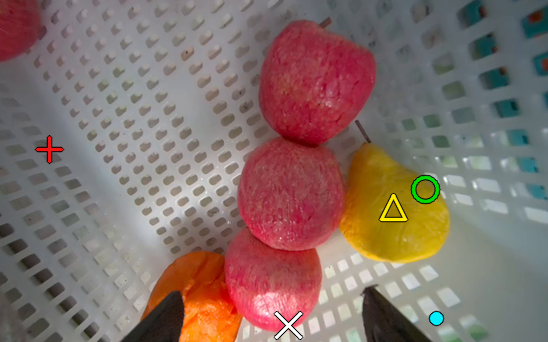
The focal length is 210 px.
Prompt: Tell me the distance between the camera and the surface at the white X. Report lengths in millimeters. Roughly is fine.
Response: 105 mm.

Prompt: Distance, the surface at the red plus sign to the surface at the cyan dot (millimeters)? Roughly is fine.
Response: 258 mm.

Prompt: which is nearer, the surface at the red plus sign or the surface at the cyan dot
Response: The surface at the cyan dot.

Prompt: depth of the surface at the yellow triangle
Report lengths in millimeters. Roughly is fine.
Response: 103 mm.

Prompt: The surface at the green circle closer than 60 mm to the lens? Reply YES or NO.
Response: NO.

